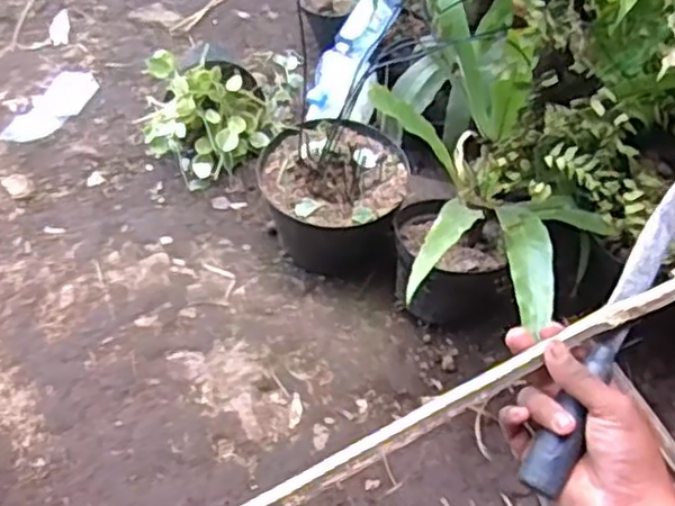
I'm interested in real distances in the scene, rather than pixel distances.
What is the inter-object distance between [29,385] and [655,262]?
0.878 metres

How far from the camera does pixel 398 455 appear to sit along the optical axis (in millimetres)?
1055

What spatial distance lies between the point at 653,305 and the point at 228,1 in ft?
4.434

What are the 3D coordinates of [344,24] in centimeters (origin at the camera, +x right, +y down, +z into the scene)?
(1.3, -40.3, 135.0)

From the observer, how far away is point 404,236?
113.0cm

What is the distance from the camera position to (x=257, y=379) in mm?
1099

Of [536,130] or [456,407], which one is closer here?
[456,407]

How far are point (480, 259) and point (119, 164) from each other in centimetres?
69.2

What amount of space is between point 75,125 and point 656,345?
1106 millimetres

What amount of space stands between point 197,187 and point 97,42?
1.661 feet

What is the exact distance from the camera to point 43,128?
1.451m

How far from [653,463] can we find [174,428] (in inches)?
28.83

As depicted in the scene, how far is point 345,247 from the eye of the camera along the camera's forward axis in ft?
3.944

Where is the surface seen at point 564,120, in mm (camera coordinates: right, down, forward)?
(251, -146, 852)

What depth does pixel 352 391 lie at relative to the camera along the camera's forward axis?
1.100m

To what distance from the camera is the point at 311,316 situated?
3.872 feet

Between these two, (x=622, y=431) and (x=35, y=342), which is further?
(x=35, y=342)

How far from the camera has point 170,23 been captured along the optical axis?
1.634 meters

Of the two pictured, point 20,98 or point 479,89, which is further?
point 20,98

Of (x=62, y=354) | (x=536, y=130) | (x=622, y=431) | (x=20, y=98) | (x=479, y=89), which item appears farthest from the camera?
(x=20, y=98)

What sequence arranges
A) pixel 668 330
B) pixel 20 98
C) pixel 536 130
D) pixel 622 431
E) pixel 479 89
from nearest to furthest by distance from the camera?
1. pixel 622 431
2. pixel 536 130
3. pixel 479 89
4. pixel 668 330
5. pixel 20 98

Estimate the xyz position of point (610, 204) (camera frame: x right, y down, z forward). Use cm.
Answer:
(30.6, -5.5, 86.1)

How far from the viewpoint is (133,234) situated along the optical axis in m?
1.268
